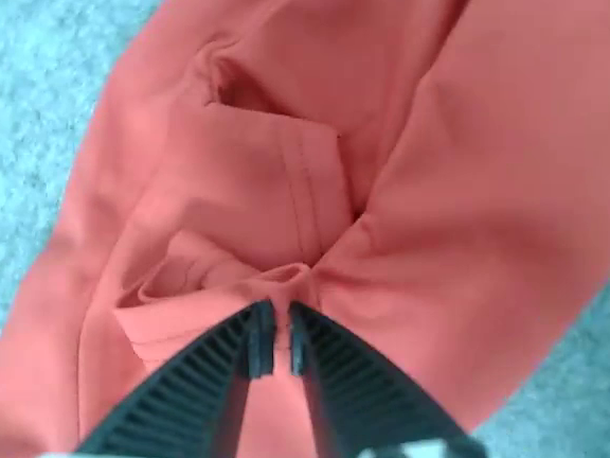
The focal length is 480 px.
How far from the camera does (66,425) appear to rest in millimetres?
152

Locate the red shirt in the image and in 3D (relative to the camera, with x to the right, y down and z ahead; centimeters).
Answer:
(472,168), at (4.8, -1.7, 13.8)

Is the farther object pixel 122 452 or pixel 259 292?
pixel 259 292

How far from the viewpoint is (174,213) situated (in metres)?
0.14

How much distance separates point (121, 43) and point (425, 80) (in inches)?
3.78

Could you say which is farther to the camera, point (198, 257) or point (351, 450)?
point (198, 257)

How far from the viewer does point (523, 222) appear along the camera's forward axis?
0.14 metres

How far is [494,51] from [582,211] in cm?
5.2

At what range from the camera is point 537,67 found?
0.13 metres

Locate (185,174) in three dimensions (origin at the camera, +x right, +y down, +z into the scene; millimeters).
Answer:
(-36, -16, 143)

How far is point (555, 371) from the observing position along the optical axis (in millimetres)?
163

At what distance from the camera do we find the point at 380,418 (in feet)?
0.28

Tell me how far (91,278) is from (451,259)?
0.11m

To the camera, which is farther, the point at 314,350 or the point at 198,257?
the point at 198,257

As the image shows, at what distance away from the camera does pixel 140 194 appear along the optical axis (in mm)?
150

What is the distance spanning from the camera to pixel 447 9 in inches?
5.25

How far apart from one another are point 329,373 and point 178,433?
32 millimetres

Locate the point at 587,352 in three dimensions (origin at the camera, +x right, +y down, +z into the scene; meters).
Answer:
(0.094, 0.041, 0.160)
